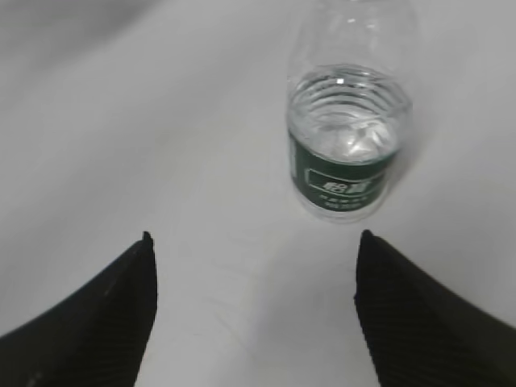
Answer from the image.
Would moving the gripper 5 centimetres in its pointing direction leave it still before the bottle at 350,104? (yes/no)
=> Yes.
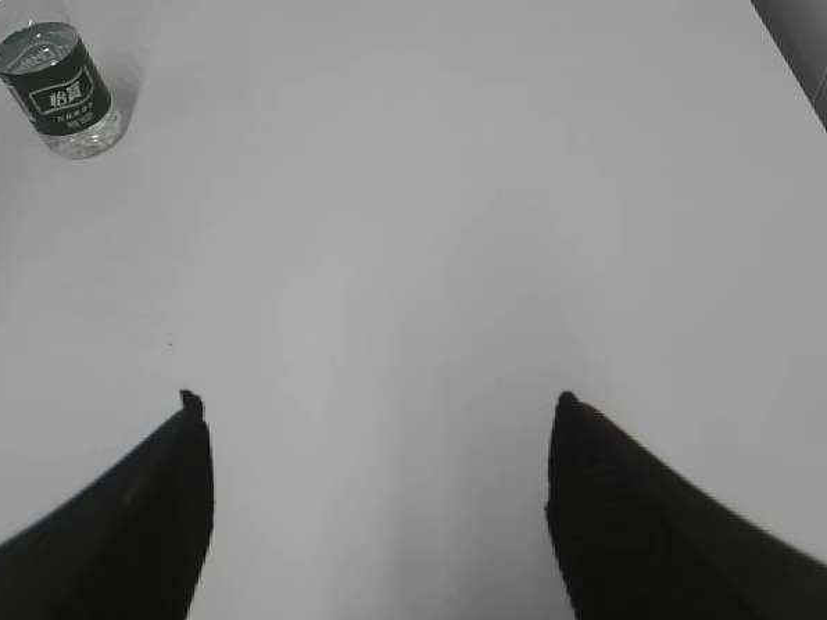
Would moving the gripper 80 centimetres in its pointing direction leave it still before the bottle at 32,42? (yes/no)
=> No.
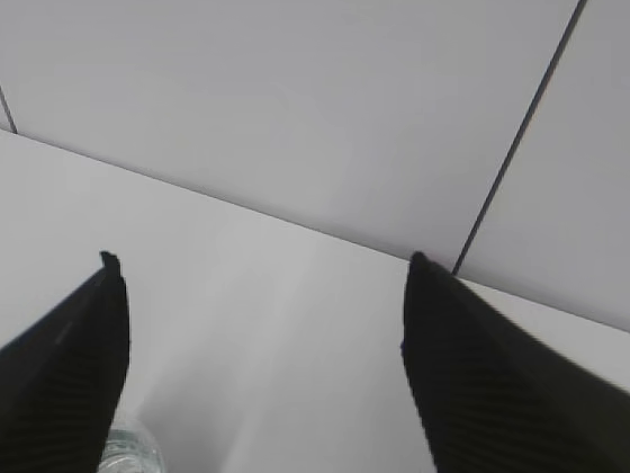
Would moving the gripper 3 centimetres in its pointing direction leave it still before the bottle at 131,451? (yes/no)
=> Yes.
